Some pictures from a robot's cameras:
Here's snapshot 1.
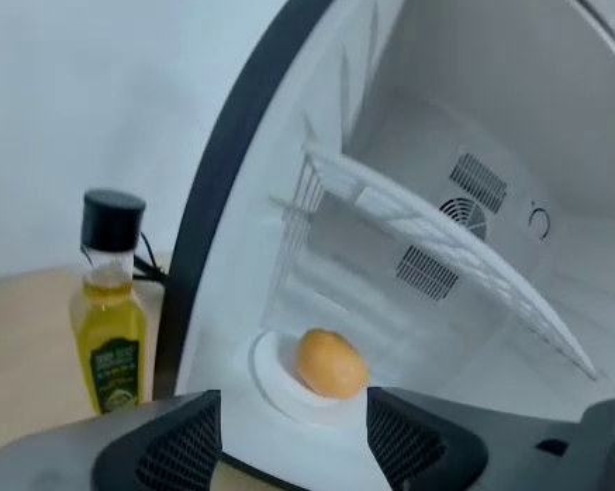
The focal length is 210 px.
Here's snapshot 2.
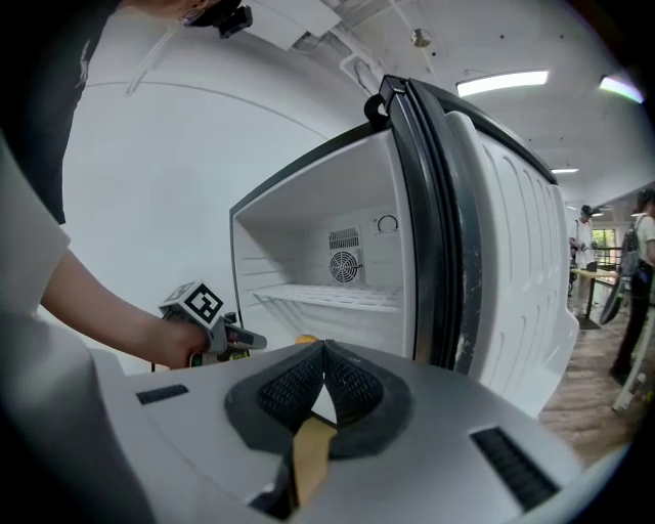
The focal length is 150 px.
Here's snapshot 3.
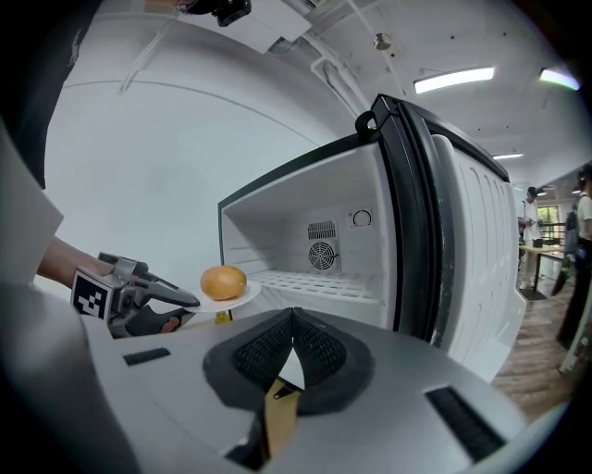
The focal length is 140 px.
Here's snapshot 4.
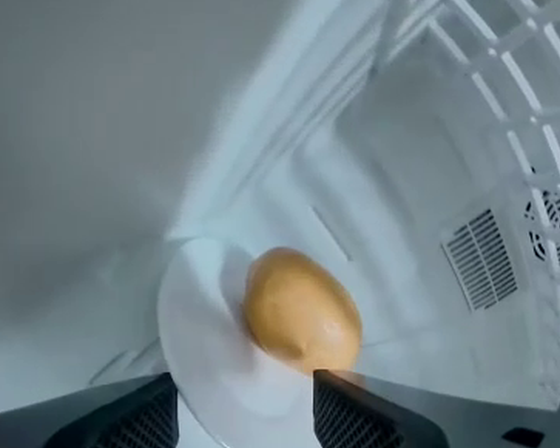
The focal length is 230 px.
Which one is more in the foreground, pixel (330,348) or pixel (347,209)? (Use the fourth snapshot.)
Pixel (330,348) is nearer.

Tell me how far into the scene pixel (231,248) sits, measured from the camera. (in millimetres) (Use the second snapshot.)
Estimated at 340 millimeters.

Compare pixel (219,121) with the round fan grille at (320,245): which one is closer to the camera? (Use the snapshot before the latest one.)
It's the round fan grille at (320,245).

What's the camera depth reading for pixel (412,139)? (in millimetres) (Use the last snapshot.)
I'd say 166 millimeters.

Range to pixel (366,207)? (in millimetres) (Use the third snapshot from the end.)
Roughly 337 millimeters from the viewpoint.

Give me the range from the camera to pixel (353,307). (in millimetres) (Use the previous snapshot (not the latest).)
I'd estimate 183 millimeters.

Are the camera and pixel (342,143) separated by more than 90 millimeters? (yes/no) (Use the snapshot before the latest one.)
Yes.

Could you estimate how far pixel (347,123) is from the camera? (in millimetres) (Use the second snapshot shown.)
Pixel (347,123) sits about 1334 millimeters away.

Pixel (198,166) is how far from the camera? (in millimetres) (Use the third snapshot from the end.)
Looks like 498 millimeters.

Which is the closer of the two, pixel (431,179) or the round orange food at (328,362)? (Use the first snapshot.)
That's the round orange food at (328,362).

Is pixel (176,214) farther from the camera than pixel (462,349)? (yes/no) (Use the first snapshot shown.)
Yes.

